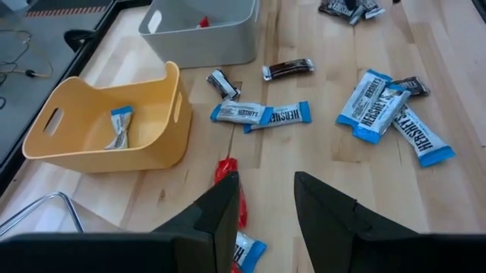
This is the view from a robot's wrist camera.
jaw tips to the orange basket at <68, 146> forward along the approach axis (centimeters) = 24.2
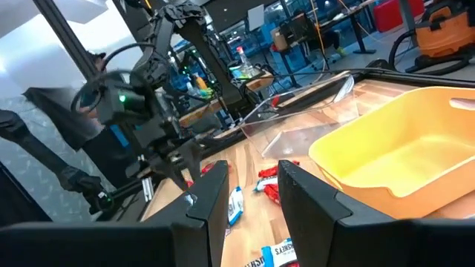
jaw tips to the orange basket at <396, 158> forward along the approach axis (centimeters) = 22.5
